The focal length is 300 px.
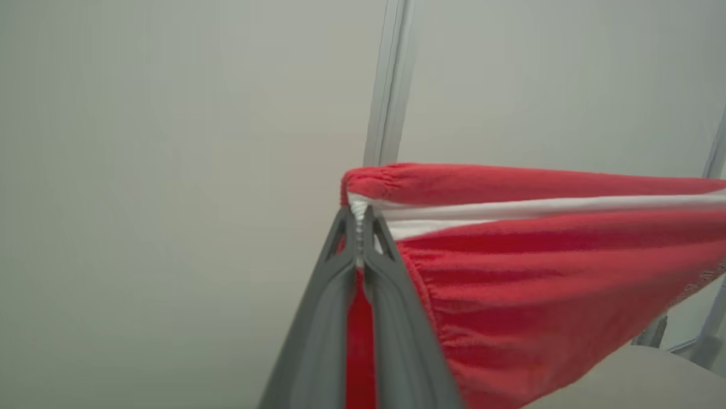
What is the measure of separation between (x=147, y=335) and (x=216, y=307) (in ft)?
0.38

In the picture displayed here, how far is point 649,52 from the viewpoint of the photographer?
0.65 meters

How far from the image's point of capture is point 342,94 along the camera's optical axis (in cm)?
46.2

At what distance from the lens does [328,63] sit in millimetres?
444

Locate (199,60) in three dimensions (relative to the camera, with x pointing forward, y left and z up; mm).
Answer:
(394, 222, 195)

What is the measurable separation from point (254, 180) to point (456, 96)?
15.06 inches

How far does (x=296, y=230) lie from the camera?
0.50m

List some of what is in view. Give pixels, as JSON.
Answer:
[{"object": "red garment", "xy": [554, 277]}]

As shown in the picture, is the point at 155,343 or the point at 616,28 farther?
the point at 616,28

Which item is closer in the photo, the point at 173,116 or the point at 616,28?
the point at 173,116

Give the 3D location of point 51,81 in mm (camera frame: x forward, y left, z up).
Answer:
(352, 394, 155)

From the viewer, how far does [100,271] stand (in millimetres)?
430

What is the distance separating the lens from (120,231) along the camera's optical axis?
42.3 cm

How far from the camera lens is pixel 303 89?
44.3 cm

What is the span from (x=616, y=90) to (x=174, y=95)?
88.5 centimetres

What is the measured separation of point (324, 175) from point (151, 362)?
42.5cm

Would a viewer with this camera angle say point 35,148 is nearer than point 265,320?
Yes

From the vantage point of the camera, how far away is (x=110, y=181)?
403 millimetres
